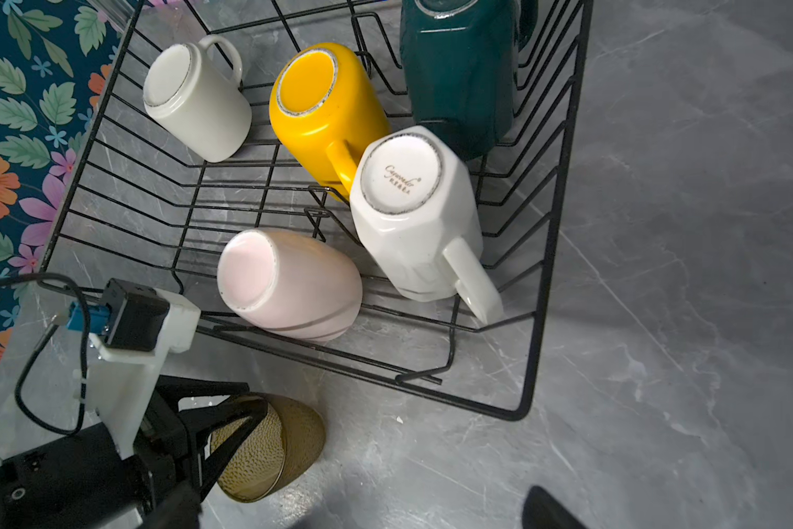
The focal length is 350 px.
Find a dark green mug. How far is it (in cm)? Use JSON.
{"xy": [456, 71], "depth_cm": 22.4}
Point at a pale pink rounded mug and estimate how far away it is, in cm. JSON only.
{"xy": [293, 293], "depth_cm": 23.9}
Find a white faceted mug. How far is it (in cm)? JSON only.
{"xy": [418, 228], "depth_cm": 19.0}
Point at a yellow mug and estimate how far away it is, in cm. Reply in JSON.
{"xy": [321, 108], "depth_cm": 24.5}
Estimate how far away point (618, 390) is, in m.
0.249
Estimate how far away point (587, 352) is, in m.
0.260
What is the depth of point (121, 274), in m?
0.492
